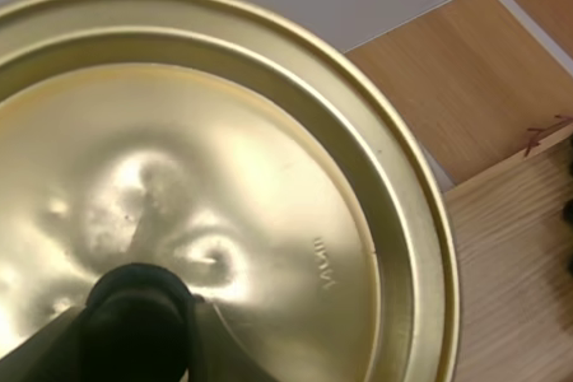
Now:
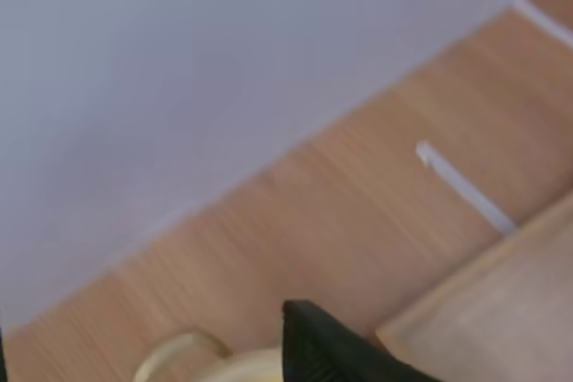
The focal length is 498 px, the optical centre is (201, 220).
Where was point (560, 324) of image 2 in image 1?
[490, 364]
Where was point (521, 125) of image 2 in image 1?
[474, 212]
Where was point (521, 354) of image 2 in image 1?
out of view
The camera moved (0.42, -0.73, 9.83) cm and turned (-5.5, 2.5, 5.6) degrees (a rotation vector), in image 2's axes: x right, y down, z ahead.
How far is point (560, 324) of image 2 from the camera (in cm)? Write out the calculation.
Match in image 1: (490, 364)
Lens distortion: too large to triangulate
Estimated depth ~ 25.5 cm
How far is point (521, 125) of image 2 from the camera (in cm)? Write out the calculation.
Match in image 1: (474, 212)
Lens distortion: small
With the camera's turn undone = (474, 212) rotated by (5.5, -2.5, -5.6) degrees = (444, 139)
Shift in x = 444 - 521 = -77 px
Pixels from centre = 444 - 201 = 243 px
Depth = (focal length * move right - pixels from centre * move ahead) / shift = (498 * 0.42 - 243 * 9.83) / (-77) = (209.16 - 2388.69) / (-77) = -2179.53 / (-77) = 28.3 cm
